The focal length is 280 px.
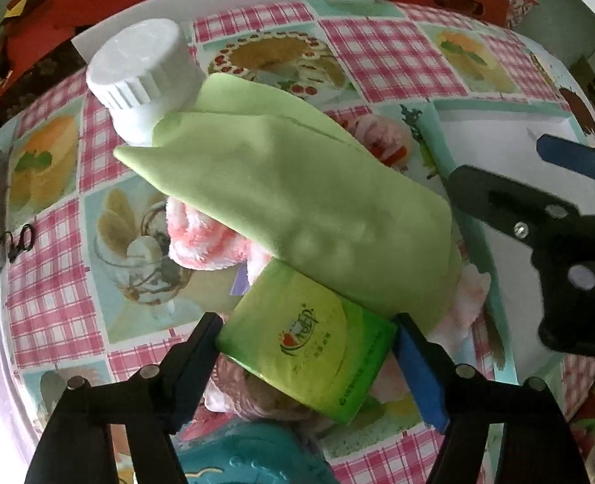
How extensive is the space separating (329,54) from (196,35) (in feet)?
0.436

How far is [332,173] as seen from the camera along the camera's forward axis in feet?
0.391

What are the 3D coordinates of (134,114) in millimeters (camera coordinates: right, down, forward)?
(-75, -59, 100)

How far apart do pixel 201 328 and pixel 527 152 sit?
0.317 meters

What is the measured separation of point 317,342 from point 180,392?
0.175 feet

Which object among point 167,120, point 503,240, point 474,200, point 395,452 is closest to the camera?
point 474,200

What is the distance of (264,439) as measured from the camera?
0.253 ft

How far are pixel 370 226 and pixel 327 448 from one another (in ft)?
0.484

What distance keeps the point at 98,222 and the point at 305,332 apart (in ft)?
0.558

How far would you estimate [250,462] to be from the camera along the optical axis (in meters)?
0.068

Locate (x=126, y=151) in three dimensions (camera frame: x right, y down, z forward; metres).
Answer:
(-0.073, -0.039, 0.096)

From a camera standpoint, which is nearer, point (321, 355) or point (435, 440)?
point (321, 355)

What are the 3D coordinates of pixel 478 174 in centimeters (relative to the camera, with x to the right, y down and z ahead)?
(6.3, -2.4, 7.9)

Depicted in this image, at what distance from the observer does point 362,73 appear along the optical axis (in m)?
0.201

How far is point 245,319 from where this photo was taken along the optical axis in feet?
0.339

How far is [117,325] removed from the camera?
0.152 m

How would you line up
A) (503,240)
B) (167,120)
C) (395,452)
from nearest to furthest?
(167,120) → (395,452) → (503,240)

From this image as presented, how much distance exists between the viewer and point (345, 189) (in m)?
0.120

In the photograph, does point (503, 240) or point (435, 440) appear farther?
point (503, 240)

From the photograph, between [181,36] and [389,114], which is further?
[389,114]

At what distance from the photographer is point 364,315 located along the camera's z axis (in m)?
0.104

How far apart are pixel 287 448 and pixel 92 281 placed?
16.9 cm

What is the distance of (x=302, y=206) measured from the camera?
0.112 m
